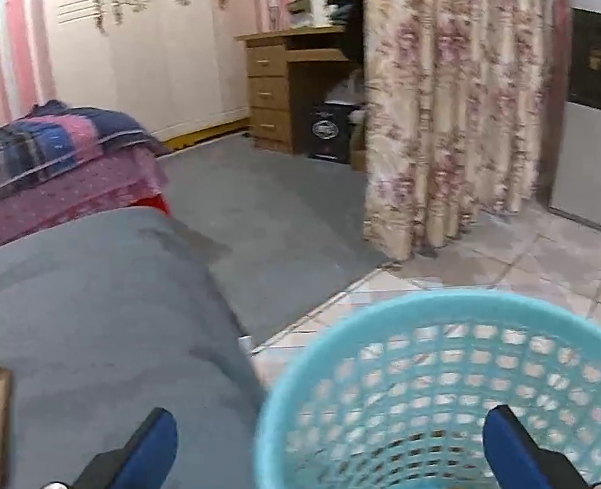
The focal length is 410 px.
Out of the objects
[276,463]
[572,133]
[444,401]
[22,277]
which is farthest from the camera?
[572,133]

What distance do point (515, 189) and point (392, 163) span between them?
0.650 meters

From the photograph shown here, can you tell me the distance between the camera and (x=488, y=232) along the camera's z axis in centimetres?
139.7

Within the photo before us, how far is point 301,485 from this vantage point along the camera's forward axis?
212mm

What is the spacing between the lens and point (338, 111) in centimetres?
210.2

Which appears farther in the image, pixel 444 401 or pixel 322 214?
pixel 322 214

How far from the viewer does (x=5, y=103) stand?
2305 millimetres

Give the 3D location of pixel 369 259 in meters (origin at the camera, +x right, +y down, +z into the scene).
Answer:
(0.218, 0.045, 1.291)

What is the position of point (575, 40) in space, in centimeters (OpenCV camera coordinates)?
(105.1, -85.2, 120.9)

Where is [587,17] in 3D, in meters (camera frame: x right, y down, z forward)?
(1.071, -0.929, 1.121)

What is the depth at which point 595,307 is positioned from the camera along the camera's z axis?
97.4 centimetres

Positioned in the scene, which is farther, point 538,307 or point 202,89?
point 202,89

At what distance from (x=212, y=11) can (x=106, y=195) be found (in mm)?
2062

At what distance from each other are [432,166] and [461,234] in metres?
0.398

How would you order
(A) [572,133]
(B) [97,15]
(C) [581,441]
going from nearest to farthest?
(C) [581,441]
(A) [572,133]
(B) [97,15]

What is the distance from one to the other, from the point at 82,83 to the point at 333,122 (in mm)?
1582

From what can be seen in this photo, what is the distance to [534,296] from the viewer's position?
1050mm

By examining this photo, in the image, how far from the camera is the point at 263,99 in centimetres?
237.3

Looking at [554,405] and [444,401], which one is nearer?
[554,405]

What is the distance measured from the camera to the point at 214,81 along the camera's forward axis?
280.5 cm

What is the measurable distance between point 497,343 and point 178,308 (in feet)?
0.822

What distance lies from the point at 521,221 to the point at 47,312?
1601mm

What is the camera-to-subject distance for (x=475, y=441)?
1.053ft
